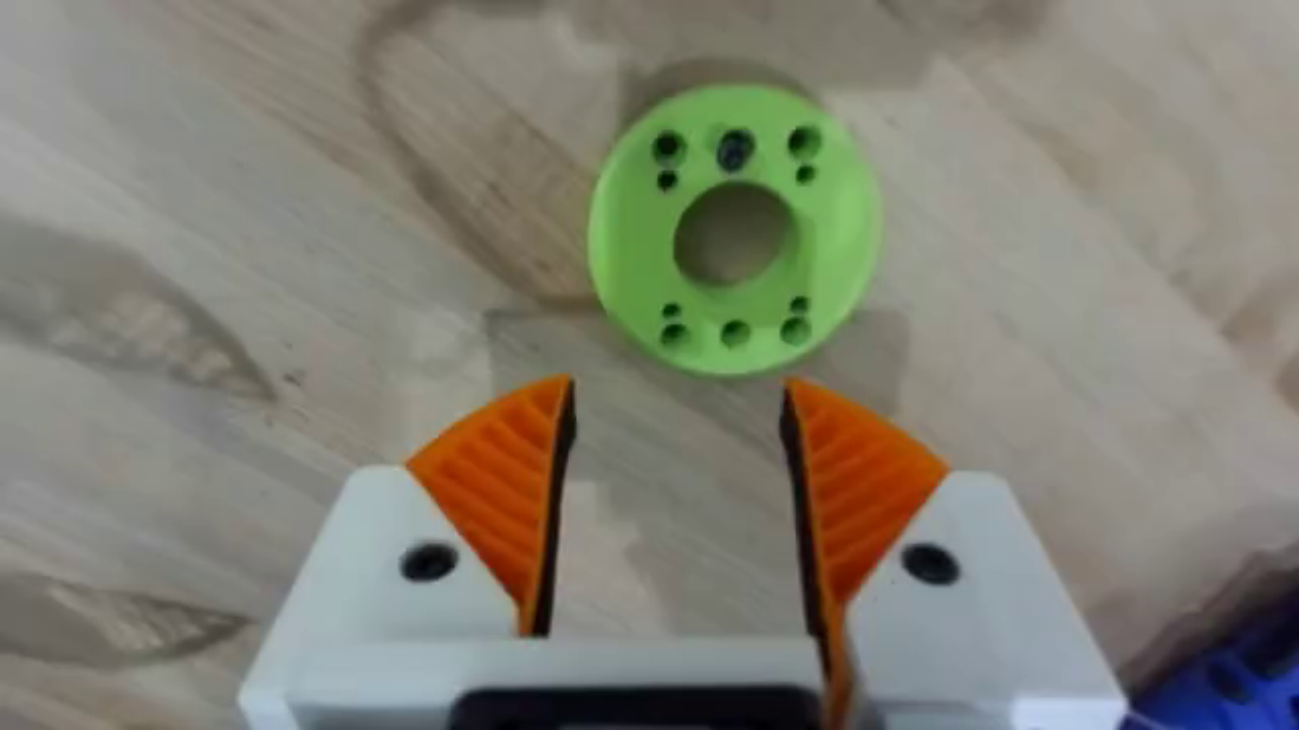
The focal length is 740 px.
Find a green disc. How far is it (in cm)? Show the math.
Pixel: (727, 134)
Endpoints: (589, 230), (879, 230)
Size in pixels = 879 - 589 = 290 px
Real size ≈ 8.7 cm
Depth = focal length × real size / size in pixels = 740 × 8.7 / 290 = 22.2 cm
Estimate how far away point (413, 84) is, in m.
0.217
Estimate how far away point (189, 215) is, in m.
0.231
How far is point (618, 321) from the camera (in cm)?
23.4
